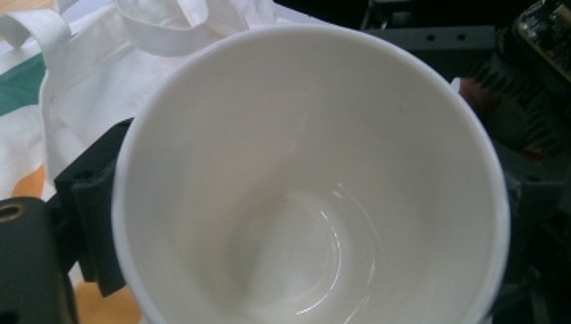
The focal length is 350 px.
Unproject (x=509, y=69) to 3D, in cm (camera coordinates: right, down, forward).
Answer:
(8.2, -3.4, 13.1)

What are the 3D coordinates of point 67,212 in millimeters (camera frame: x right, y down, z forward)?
(-45, 10, 69)

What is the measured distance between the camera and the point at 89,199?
0.067 m

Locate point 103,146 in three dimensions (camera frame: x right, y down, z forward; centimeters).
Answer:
(-4.4, -0.4, 8.0)

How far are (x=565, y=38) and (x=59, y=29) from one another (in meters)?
0.253

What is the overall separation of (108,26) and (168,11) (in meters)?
0.052

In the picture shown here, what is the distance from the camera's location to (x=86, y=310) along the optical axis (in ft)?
0.587

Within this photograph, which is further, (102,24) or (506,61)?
(102,24)

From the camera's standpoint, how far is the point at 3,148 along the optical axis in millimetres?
234

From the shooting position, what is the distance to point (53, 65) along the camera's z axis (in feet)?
0.687

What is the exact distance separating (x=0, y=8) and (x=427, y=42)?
488mm

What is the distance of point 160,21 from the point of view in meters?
0.300

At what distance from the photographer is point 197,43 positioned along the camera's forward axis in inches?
10.67

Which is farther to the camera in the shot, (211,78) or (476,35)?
(476,35)

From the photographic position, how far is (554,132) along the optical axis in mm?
127

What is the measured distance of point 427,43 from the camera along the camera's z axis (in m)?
0.130

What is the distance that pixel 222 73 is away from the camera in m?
0.084

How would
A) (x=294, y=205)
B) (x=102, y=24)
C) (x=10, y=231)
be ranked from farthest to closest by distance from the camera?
(x=102, y=24), (x=294, y=205), (x=10, y=231)

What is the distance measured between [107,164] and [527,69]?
0.141m

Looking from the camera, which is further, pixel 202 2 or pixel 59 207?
pixel 202 2

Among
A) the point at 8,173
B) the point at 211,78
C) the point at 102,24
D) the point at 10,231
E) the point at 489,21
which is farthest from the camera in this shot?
the point at 102,24

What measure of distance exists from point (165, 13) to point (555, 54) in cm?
28.2
